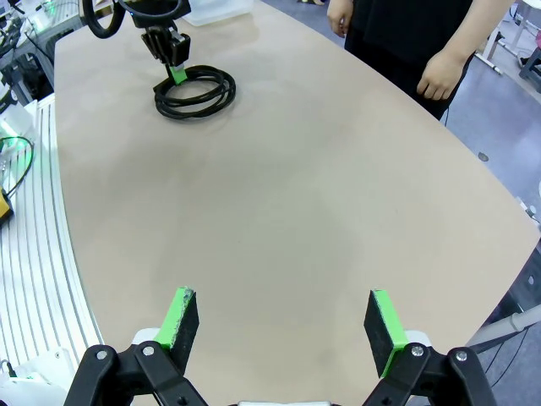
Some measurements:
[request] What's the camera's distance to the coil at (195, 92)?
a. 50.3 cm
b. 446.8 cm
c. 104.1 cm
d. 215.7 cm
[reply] a
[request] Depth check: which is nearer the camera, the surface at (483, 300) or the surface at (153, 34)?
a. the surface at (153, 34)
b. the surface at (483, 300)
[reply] b
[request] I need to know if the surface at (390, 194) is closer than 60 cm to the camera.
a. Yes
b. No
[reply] a
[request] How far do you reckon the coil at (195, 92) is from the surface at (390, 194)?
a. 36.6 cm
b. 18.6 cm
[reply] a
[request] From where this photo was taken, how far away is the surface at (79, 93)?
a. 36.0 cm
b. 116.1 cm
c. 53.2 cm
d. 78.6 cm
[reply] c
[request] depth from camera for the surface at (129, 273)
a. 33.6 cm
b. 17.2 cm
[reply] a
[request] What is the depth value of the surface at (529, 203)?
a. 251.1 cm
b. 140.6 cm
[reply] b
